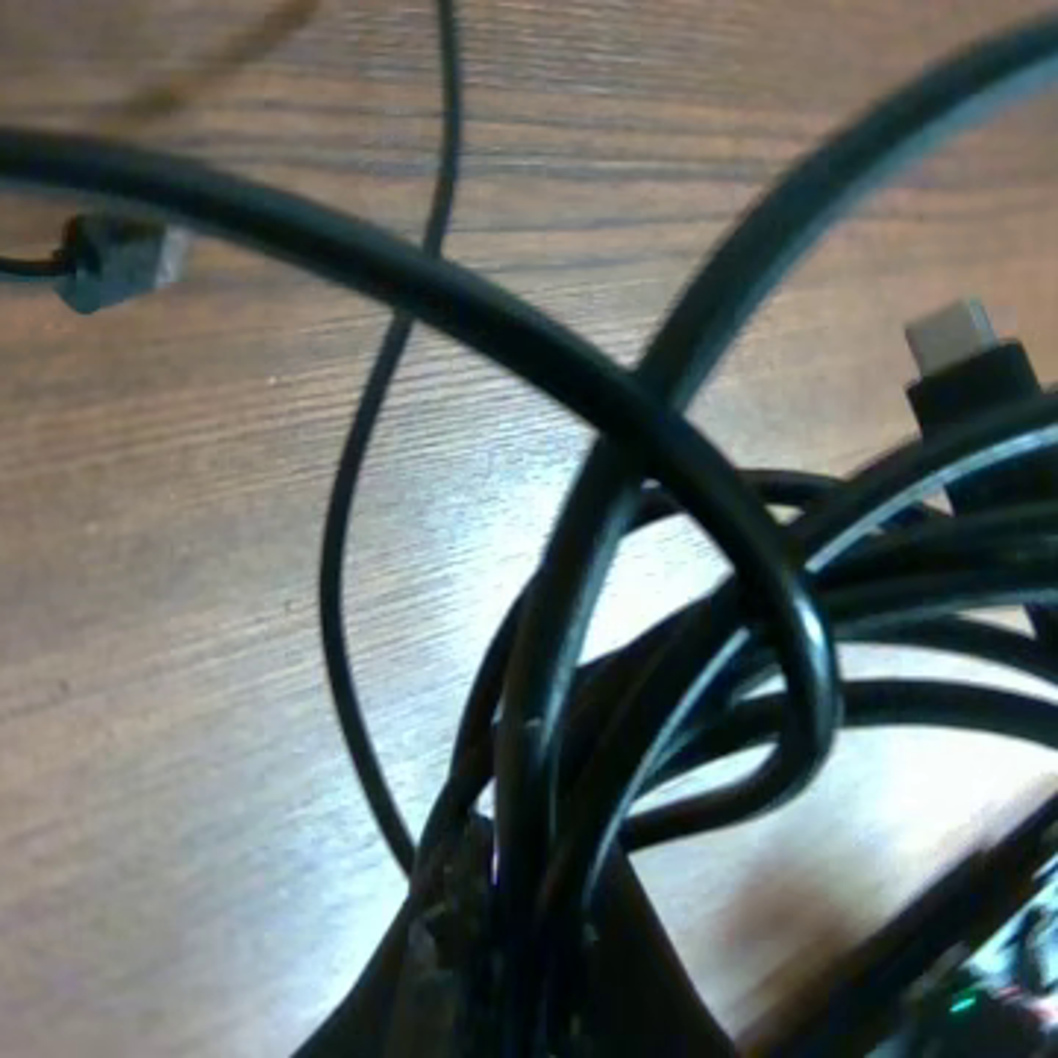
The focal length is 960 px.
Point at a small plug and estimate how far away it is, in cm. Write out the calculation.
Position in the image: (98, 254)
Edge pixels: (70, 262), (182, 272)
Size in pixels = √((182 - 70)² + (272 - 262)²) = 112 px
True size ≈ 1.8 cm
Depth = focal length · true size / size in pixels = 960 · 1.8 / 112 = 15.4 cm
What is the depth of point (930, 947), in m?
0.438
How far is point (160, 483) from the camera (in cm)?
17.8
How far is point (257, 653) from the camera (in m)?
0.200
